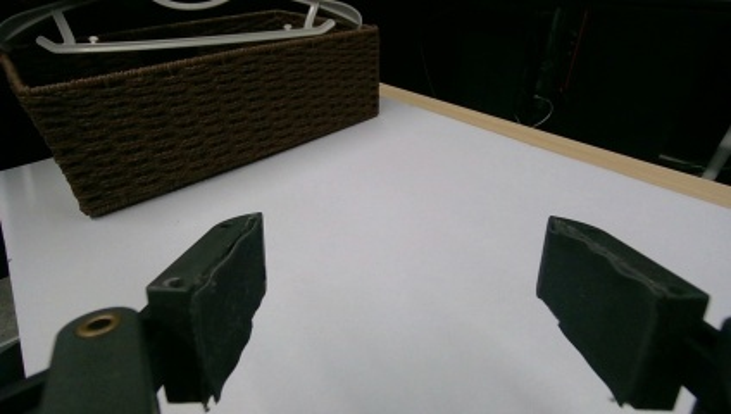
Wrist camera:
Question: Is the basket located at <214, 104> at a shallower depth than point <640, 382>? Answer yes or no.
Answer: no

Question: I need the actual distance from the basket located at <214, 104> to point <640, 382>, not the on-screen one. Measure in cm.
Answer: 40.1 cm or so.

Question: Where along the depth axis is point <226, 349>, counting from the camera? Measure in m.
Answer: About 0.076 m.

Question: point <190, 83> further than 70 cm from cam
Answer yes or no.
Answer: no

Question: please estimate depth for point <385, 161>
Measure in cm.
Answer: 44.1 cm or so.

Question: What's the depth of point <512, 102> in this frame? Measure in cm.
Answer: 144.0 cm from the camera.

